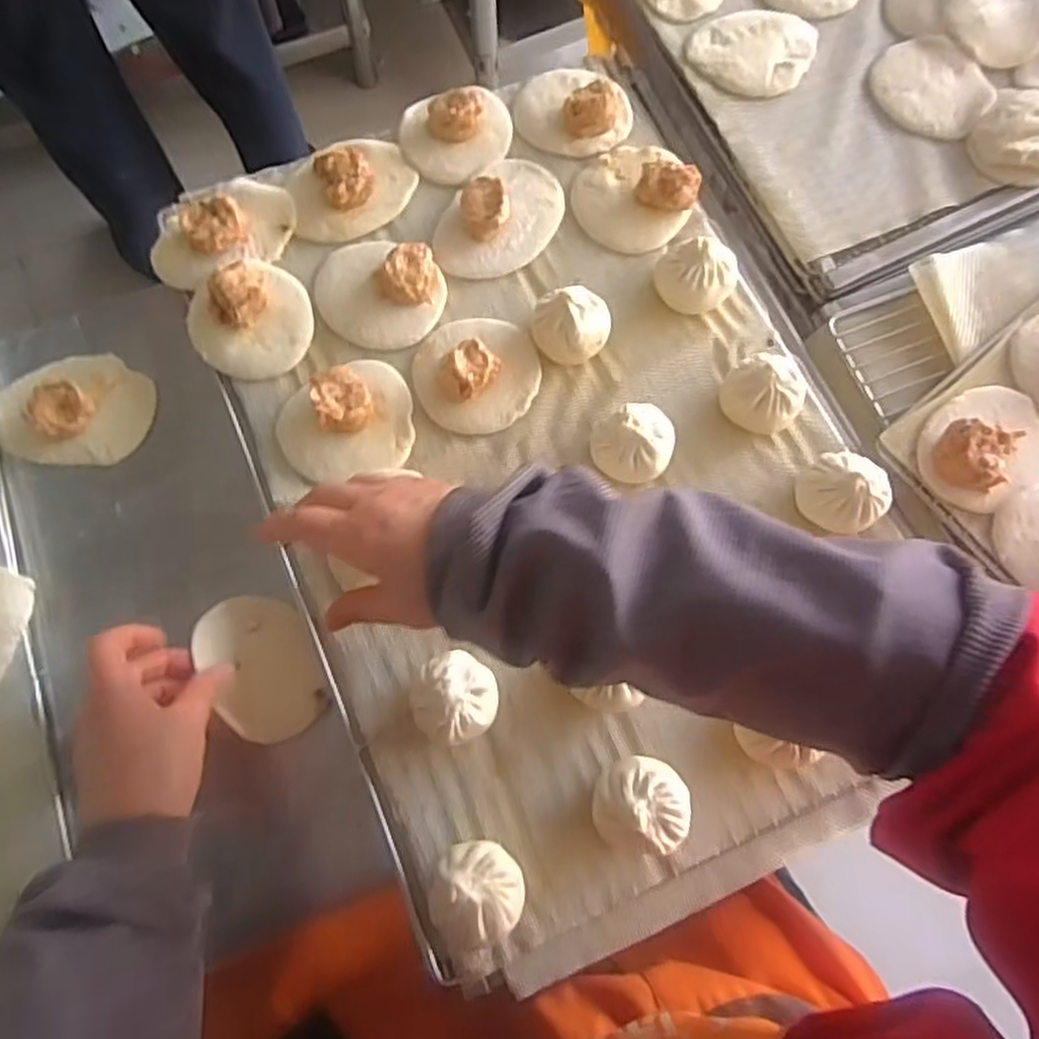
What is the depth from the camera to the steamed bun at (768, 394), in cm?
51.9
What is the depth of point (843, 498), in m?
0.48
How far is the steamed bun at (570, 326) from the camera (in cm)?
53.5
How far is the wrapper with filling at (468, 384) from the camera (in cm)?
53.1
